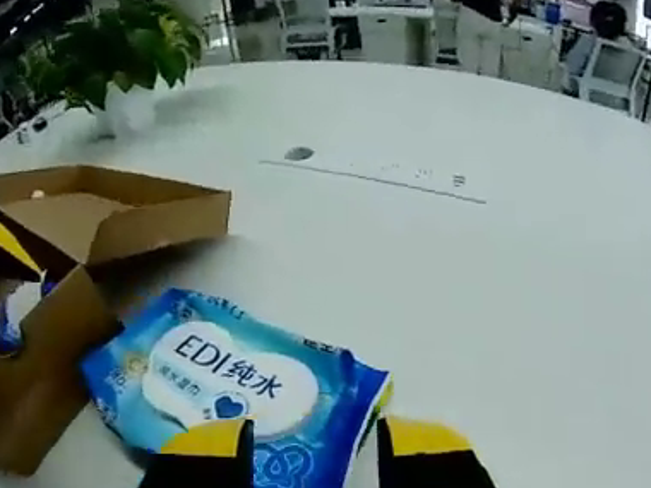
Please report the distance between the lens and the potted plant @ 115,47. roughly 51.8 cm
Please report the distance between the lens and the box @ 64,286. roughly 18.9 cm
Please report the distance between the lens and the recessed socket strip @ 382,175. roughly 42.0 cm
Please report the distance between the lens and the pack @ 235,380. roughly 18.6 cm
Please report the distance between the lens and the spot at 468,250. roughly 31.1 cm
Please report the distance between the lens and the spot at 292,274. roughly 30.5 cm
